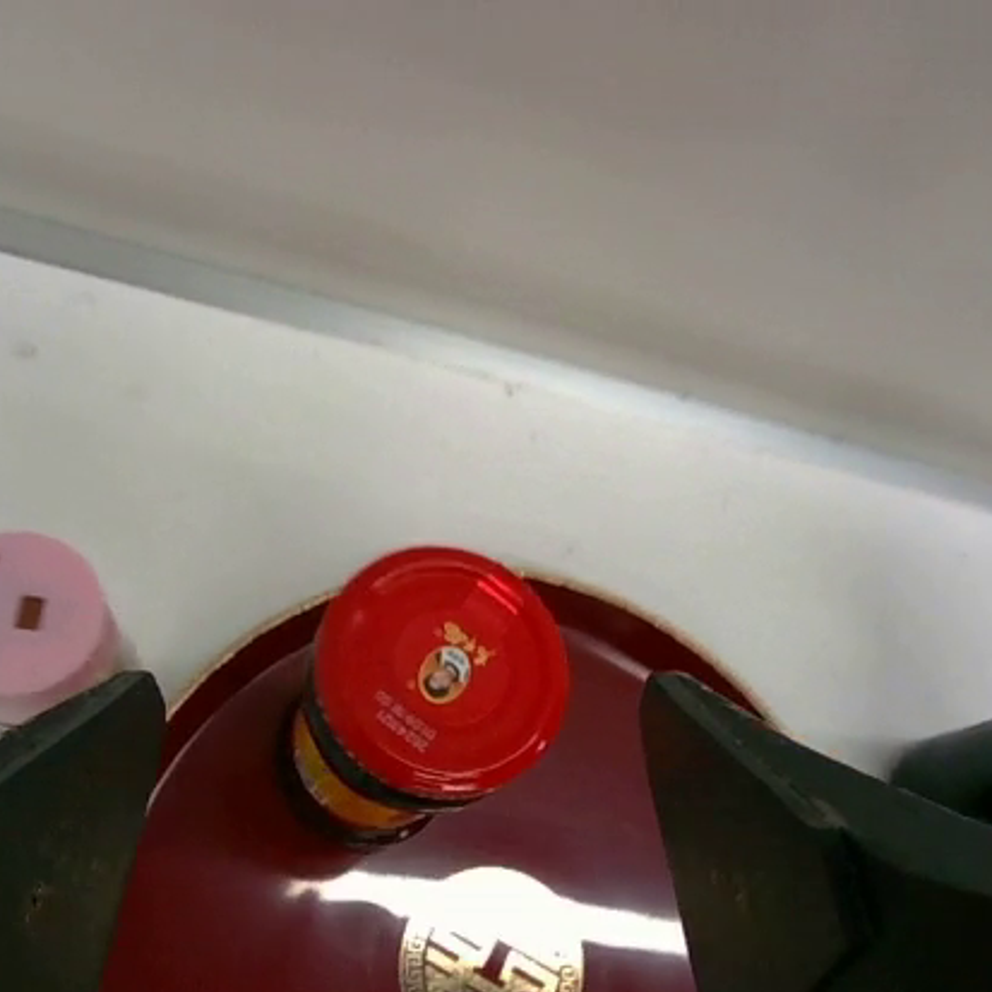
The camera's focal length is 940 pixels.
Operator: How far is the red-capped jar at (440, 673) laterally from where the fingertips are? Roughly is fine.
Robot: 8 mm right, approximately.
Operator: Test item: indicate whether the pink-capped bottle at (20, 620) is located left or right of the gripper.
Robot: Left, that's it.
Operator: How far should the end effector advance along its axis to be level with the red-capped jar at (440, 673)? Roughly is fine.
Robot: Approx. 52 mm.
